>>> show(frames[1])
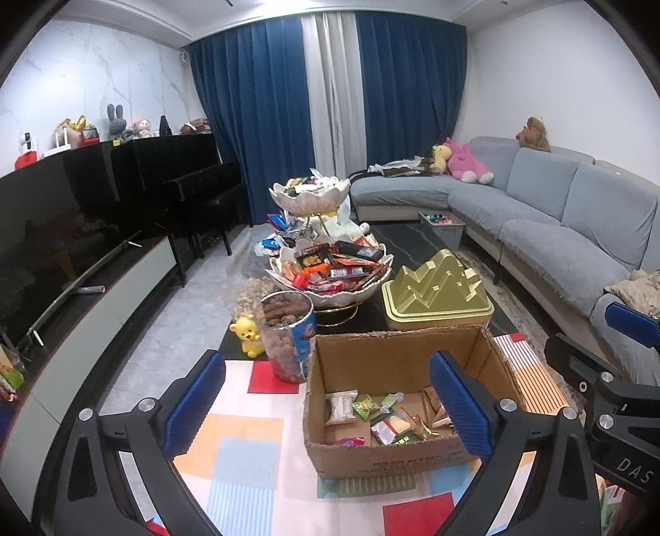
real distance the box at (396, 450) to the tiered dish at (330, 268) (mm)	391
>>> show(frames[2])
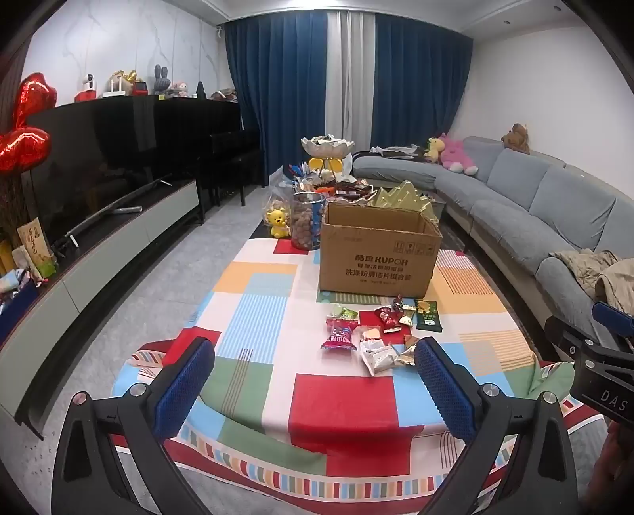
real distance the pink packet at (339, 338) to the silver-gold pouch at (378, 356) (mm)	70
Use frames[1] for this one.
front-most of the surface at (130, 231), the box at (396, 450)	box at (396, 450)
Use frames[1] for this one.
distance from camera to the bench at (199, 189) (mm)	1613
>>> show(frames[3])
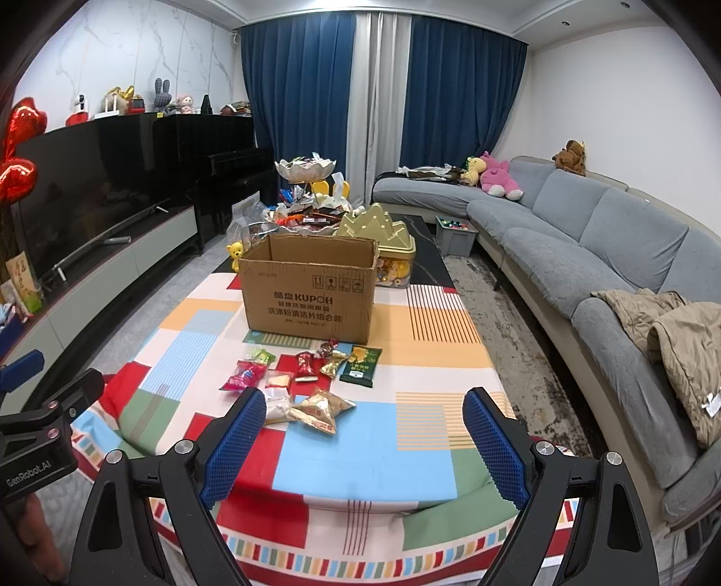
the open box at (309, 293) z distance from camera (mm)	455
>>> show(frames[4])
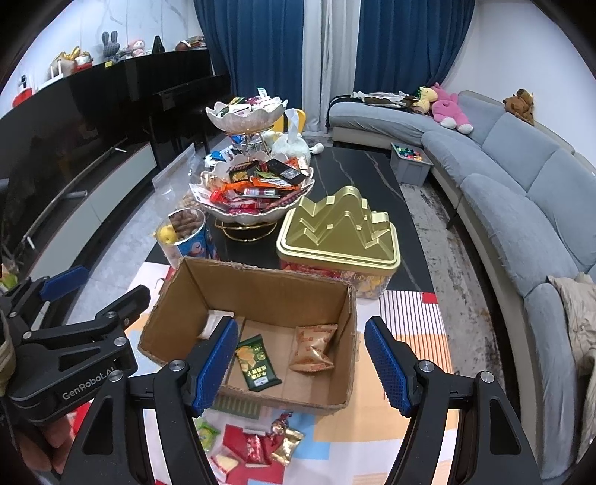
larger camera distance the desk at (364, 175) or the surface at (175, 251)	desk at (364, 175)
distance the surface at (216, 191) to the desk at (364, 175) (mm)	526
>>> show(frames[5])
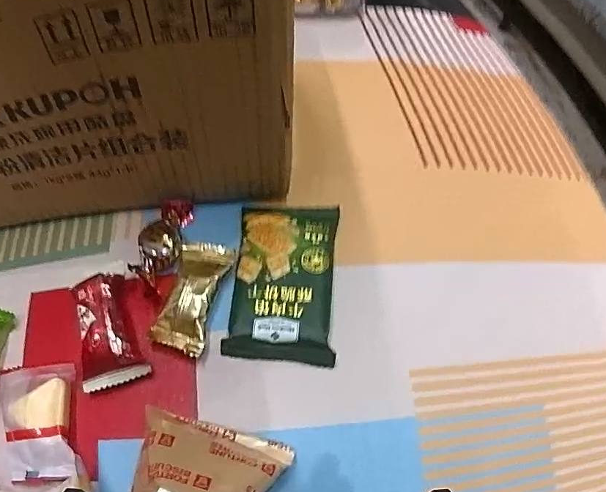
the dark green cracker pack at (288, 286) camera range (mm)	218
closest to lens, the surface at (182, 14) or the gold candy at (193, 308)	surface at (182, 14)
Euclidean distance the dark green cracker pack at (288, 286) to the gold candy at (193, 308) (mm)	47
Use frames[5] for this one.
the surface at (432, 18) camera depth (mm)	401
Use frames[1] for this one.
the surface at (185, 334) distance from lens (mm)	1193
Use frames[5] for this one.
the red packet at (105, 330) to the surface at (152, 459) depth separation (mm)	42
